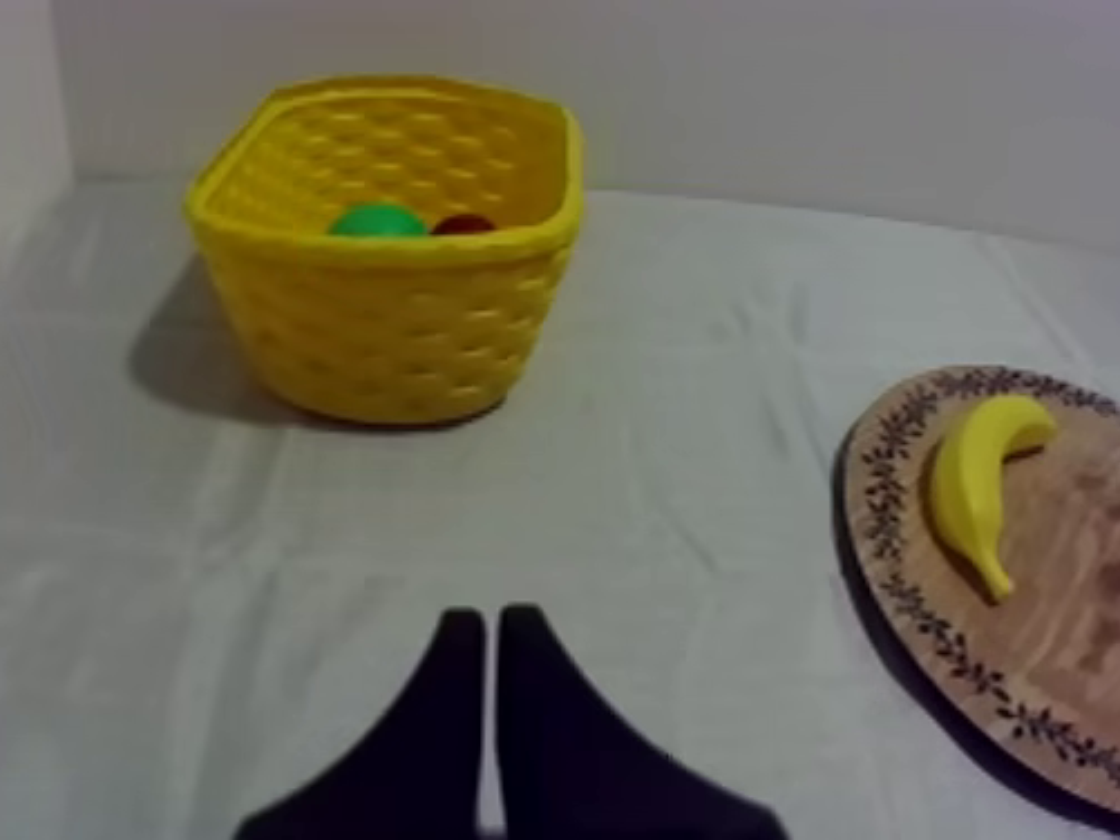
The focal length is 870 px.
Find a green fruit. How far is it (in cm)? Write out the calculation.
Position in the image: (381, 213)
Edge pixels: (338, 220), (419, 220)
Size in the image = 419 - 338 = 81 px
Actual size: about 4.6 cm
Depth = focal length * actual size / size in the image = 870 * 4.6 / 81 = 49.4 cm
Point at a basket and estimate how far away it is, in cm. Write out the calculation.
Position in the image: (385, 325)
Edge pixels: (202, 250), (568, 250)
Size in the image = 568 - 202 = 366 px
Actual size: about 17.0 cm
Depth = focal length * actual size / size in the image = 870 * 17.0 / 366 = 40.4 cm
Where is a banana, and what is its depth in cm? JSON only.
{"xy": [1007, 427], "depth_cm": 39.6}
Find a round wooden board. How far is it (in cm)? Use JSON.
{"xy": [1078, 669], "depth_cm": 29.5}
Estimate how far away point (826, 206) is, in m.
0.670
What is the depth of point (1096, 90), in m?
0.568
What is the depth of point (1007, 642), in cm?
31.1
